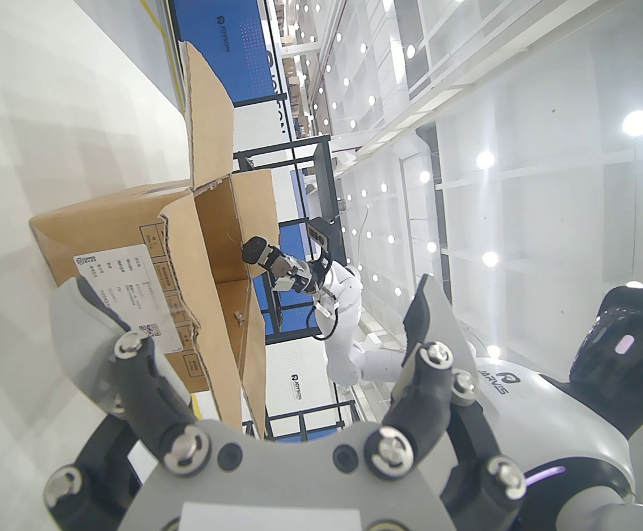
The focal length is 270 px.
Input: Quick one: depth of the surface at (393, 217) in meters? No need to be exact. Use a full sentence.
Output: The depth of the surface at (393, 217) is 6.4m.
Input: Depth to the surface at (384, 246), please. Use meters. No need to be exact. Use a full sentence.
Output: Looking through the camera, the surface at (384, 246) is about 6.8m away.
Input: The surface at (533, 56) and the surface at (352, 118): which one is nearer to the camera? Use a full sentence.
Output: The nearer to the camera, of the surface at (533, 56) and the surface at (352, 118), is the surface at (533, 56).
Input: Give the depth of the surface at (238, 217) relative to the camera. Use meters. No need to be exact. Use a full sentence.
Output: The surface at (238, 217) has a depth from the camera of 0.5m.
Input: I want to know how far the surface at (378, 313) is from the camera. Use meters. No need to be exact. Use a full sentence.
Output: The distance between the lens and the surface at (378, 313) is 7.2m.
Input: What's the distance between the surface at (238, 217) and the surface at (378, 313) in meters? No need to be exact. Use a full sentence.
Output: As the crow flies, the surface at (238, 217) to the surface at (378, 313) is 7.0m.
